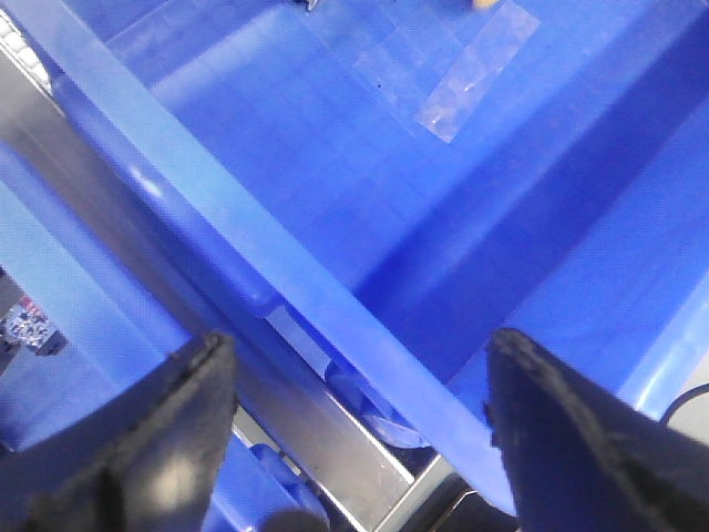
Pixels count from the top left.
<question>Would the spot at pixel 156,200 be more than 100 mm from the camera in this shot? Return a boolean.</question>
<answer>true</answer>
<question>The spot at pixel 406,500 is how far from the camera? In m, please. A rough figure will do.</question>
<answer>0.30 m</answer>
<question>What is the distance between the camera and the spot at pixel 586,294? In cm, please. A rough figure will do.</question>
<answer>27 cm</answer>
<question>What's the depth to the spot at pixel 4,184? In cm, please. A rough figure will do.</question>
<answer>16 cm</answer>
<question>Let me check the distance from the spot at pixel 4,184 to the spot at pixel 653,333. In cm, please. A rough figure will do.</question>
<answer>21 cm</answer>
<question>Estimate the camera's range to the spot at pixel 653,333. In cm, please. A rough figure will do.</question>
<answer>19 cm</answer>
